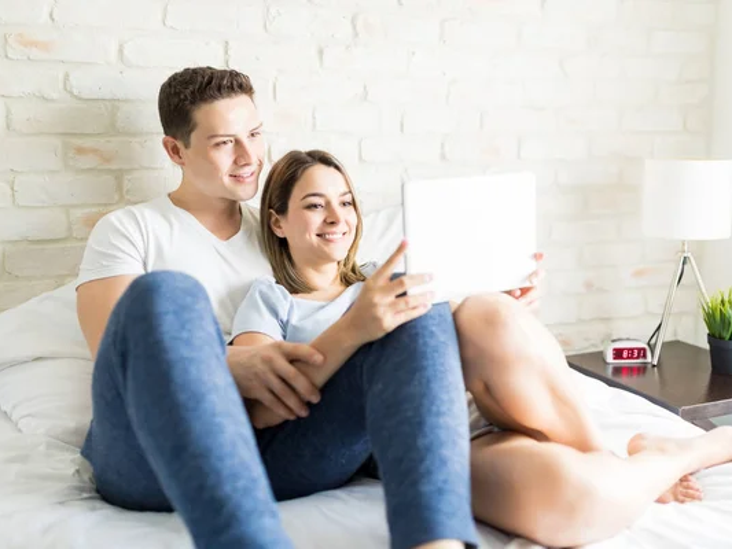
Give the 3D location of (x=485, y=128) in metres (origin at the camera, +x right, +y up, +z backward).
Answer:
(0.31, 0.38, -2.19)

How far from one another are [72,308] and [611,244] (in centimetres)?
149

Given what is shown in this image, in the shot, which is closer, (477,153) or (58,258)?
(58,258)

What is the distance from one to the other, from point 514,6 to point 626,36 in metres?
0.37

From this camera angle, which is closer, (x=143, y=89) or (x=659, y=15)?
(x=143, y=89)

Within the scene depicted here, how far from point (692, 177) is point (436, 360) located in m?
1.28

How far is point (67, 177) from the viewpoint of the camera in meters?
1.80

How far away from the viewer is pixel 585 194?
2.34 m

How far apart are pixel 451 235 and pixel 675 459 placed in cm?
49

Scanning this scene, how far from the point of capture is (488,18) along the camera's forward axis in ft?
7.06

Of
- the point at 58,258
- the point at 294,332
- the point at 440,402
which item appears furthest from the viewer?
the point at 58,258

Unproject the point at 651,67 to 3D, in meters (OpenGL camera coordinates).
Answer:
(0.81, 0.58, -2.37)

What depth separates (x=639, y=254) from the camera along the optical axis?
244 centimetres

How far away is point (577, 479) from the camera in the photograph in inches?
41.6

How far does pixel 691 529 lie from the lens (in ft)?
3.70

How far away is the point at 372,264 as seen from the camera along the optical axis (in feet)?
5.56

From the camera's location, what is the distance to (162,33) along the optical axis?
6.01ft

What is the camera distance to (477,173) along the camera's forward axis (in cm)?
220

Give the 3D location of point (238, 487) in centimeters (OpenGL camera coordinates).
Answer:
(-13, -22, -85)

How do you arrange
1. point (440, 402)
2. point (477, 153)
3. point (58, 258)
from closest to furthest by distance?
point (440, 402) < point (58, 258) < point (477, 153)

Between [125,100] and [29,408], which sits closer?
[29,408]

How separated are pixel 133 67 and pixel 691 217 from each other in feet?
4.47

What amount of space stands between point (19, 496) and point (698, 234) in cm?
163
